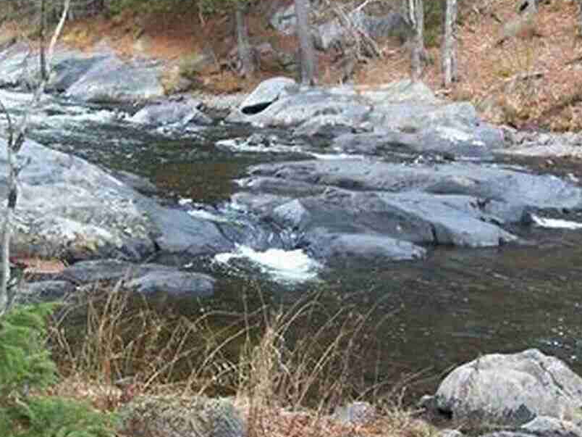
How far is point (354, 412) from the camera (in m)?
6.484
